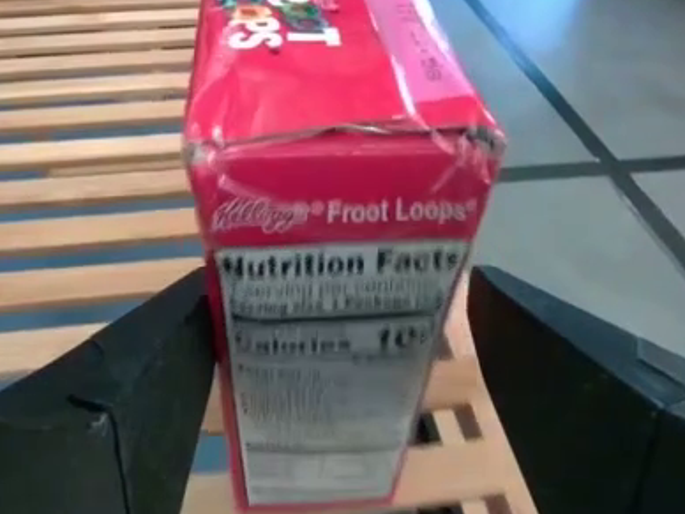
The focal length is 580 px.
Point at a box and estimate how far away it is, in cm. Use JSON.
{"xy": [345, 138], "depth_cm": 7.3}
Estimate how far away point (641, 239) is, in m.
1.58
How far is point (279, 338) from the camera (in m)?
0.10
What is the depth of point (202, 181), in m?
0.07
